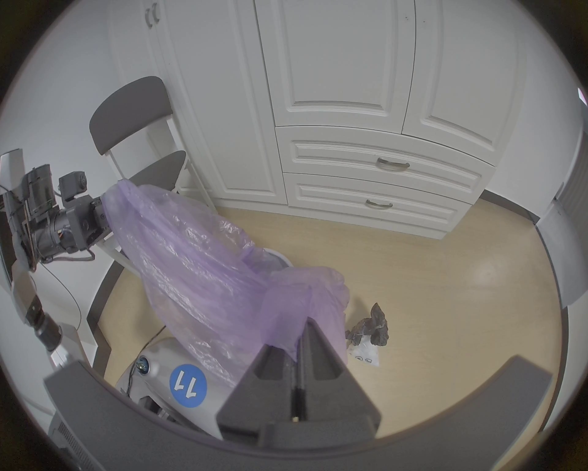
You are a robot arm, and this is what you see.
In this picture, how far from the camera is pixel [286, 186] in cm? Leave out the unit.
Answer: 66.9
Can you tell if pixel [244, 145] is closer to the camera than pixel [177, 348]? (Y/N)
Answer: N.
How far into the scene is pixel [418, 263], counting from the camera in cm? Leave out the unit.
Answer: 58.4
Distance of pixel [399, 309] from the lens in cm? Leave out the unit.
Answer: 49.0
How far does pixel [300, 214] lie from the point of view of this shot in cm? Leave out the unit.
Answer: 79.7
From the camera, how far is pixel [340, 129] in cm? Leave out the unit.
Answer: 41.8
